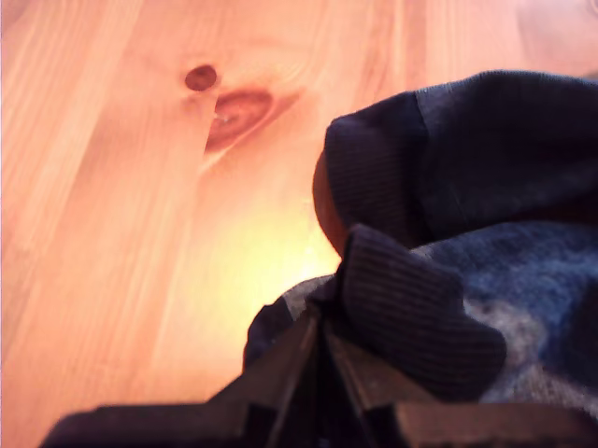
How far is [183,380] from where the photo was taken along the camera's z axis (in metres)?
0.14

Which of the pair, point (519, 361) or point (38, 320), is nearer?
point (519, 361)

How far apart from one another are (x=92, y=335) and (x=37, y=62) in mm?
128

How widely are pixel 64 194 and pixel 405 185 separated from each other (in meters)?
0.13

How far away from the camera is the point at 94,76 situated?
18.6cm

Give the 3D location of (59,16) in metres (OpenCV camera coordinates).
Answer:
(-0.117, -0.102, 0.199)

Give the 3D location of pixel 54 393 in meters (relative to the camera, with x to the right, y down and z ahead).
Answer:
(-0.081, 0.052, 0.135)

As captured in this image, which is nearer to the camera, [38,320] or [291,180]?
[38,320]

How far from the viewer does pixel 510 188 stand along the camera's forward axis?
0.15 meters

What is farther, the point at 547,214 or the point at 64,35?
the point at 64,35

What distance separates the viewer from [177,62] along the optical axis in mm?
192

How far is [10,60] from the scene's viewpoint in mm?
187

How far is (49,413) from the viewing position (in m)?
0.13

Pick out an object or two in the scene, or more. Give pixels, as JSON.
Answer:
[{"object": "socks", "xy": [467, 281]}]

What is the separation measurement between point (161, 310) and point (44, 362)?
0.129 ft

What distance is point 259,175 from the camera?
0.17m

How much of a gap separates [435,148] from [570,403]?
8.8 cm

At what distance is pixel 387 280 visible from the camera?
0.10 m
